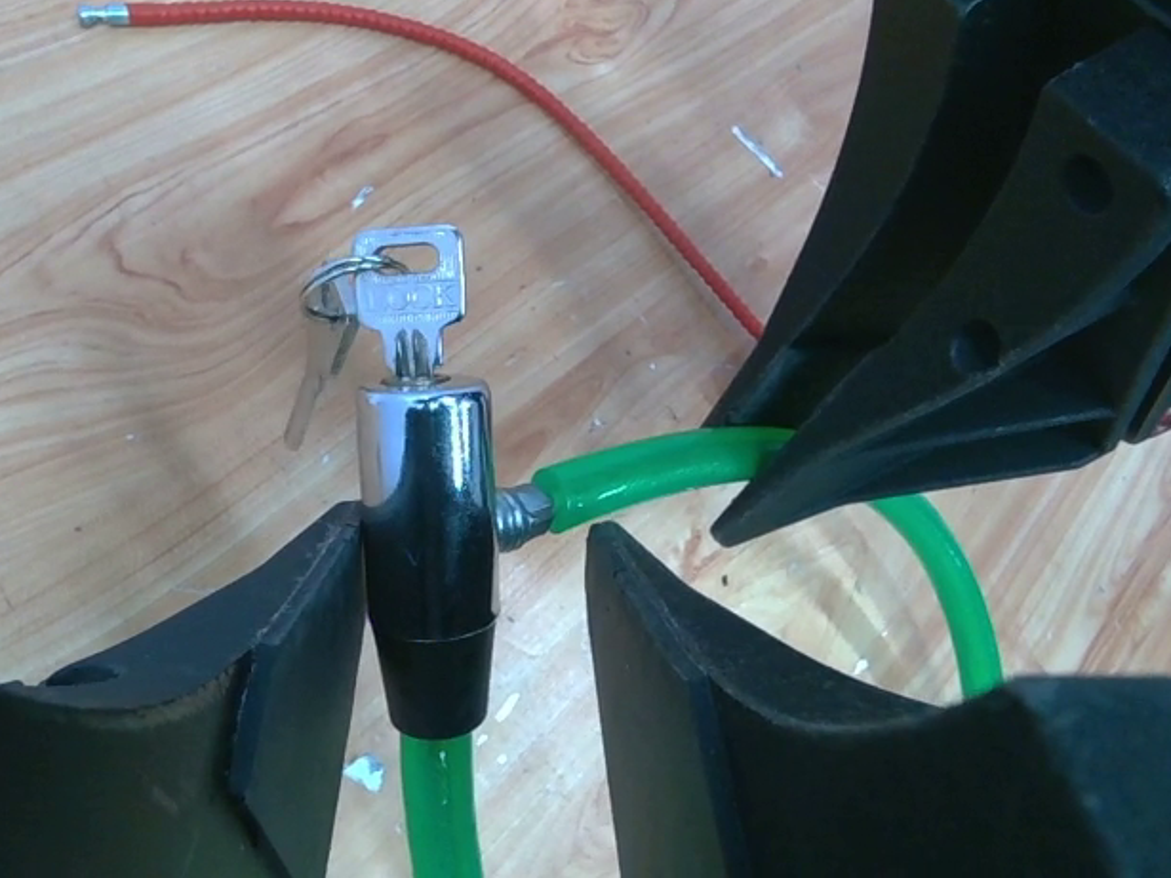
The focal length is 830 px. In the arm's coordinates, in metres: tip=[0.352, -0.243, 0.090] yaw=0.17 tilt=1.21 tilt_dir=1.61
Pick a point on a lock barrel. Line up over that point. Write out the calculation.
Lock barrel: at (425, 517)
Where the gripper would land: (477, 531)
Error right in the image ~ -0.015 m
Error up in the image ~ -0.003 m
Image right, in the arm's axes = (cos(yaw), sin(yaw)) = (cos(0.17), sin(0.17)) = (0.986, 0.169)
Image up, in the arm's axes = (-sin(yaw), cos(yaw)) = (-0.169, 0.986)
Move = error right * image right + error up * image up = -0.015 * (0.986, 0.169) + (-0.003) * (-0.169, 0.986) = (-0.014, -0.005) m
New position = tip + move = (0.352, -0.243) + (-0.014, -0.005) = (0.338, -0.248) m
Distance to move = sqrt((-0.014)**2 + (-0.005)**2) = 0.015 m
Lined up before moving (within 0.02 m)? 0.015 < 0.02, so yes
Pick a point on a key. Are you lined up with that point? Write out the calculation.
Key: at (412, 305)
Where the gripper would land: (477, 531)
Error right in the image ~ -0.020 m
Error up in the image ~ 0.029 m
Image right, in the arm's axes = (cos(yaw), sin(yaw)) = (cos(0.17), sin(0.17)) = (0.986, 0.169)
Image up, in the arm's axes = (-sin(yaw), cos(yaw)) = (-0.169, 0.986)
Move = error right * image right + error up * image up = -0.020 * (0.986, 0.169) + 0.029 * (-0.169, 0.986) = (-0.025, 0.025) m
New position = tip + move = (0.352, -0.243) + (-0.025, 0.025) = (0.327, -0.218) m
Distance to move = sqrt((-0.025)**2 + 0.025**2) = 0.035 m
Lined up (within 0.02 m)? 0.035 >= 0.02, so no
